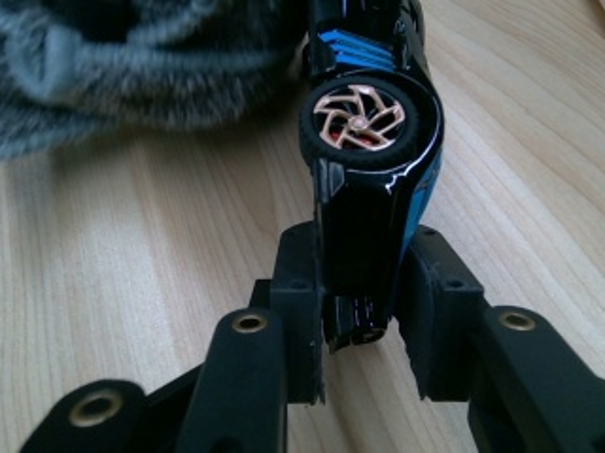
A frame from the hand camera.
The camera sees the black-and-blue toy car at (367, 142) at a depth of 7.1 centimeters.
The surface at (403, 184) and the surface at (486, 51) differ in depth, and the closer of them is the surface at (403, 184).
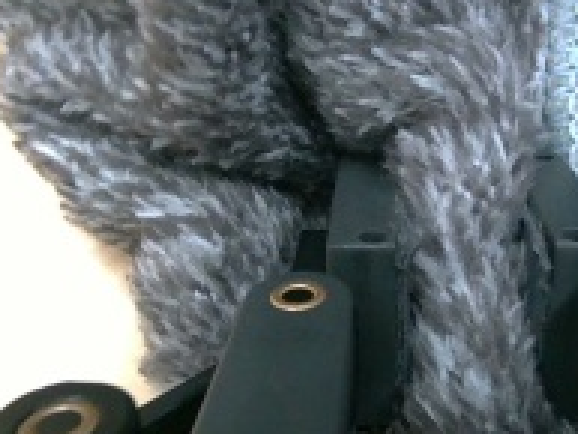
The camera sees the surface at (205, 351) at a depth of 10.3 centimeters.
